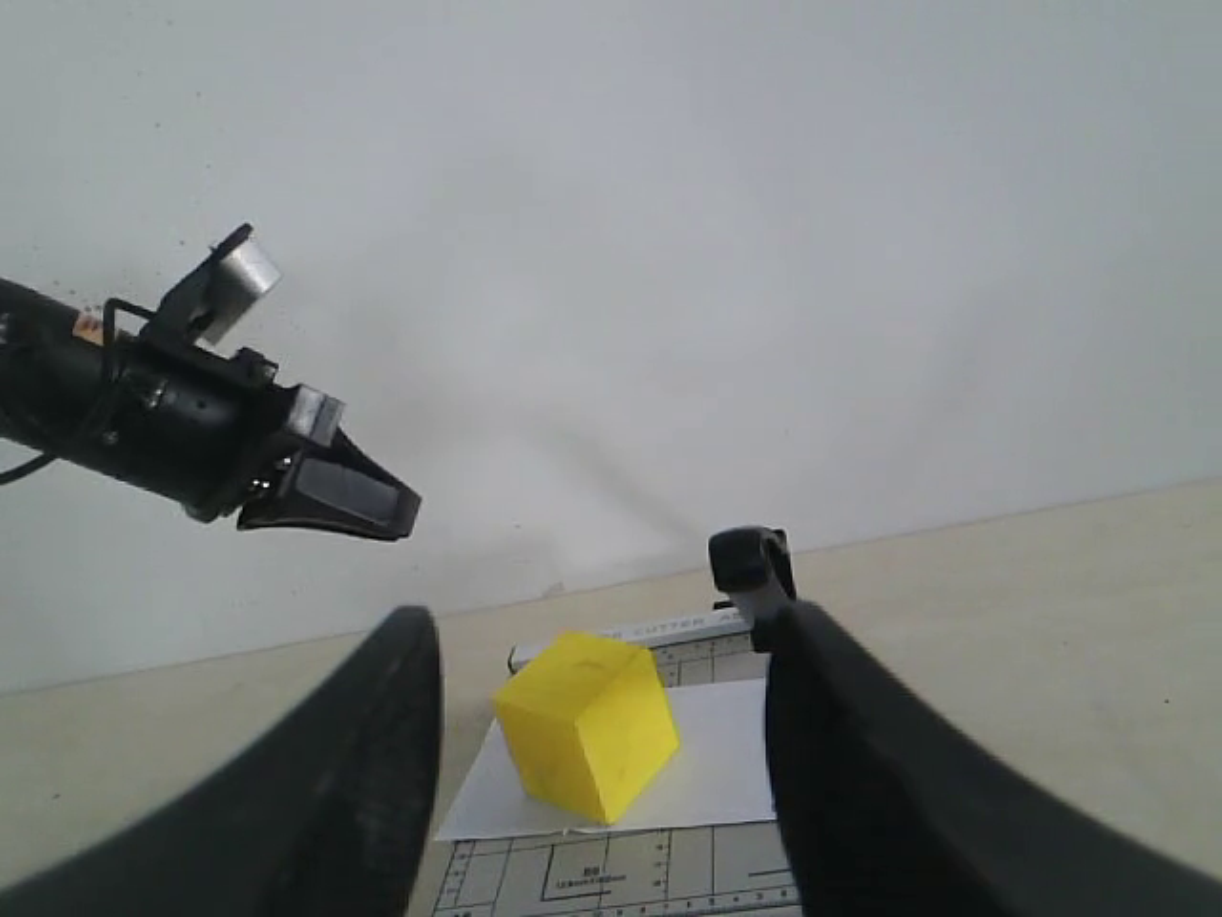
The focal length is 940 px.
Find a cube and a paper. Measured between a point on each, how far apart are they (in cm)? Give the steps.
Cube: pixel (587, 725), depth: about 44.4 cm
Paper: pixel (715, 782), depth: about 46.8 cm
Offset across the image: about 7.2 cm
Depth offset = 46.8 - 44.4 = 2.4 cm
Distance = sqrt(offset across the image^2 + depth offset^2) = sqrt(7.2^2 + 2.4^2) = 7.6 cm
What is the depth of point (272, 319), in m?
0.721
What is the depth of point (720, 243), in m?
0.653
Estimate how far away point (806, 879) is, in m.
0.103
